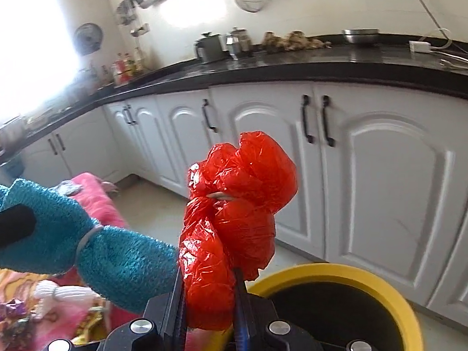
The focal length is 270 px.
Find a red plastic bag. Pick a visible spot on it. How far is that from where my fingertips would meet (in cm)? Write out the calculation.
Where the fingertips would meet: pixel (212, 283), depth ~ 12.9 cm
Red plastic bag: pixel (249, 181), depth ~ 13.4 cm
Forward = object depth - fingertip depth = 13.4 - 12.9 = 0.5 cm
Right of the fingertips ~ 1.9 cm
Down from the fingertips ~ -5.1 cm
Distance = sqrt(forward**2 + right**2 + down**2) = sqrt(0.5**2 + 1.9**2 + (-5.1)**2) = 5.5 cm
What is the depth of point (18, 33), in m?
1.46
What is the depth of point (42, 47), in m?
1.66
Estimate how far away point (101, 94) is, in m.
1.86
